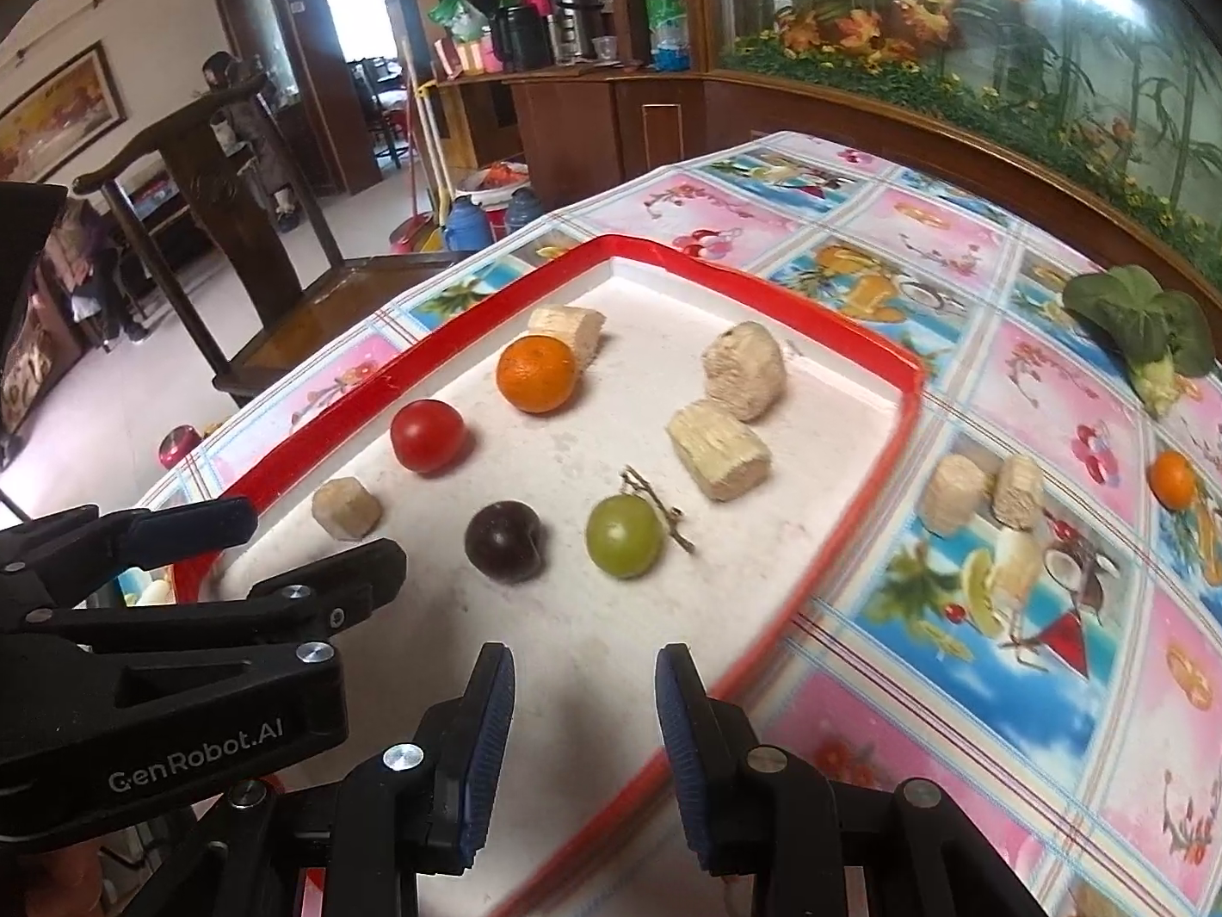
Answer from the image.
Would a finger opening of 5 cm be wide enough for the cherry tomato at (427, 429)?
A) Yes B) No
A
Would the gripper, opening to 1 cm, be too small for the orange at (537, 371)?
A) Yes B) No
A
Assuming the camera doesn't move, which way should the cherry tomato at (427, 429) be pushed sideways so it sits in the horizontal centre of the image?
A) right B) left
A
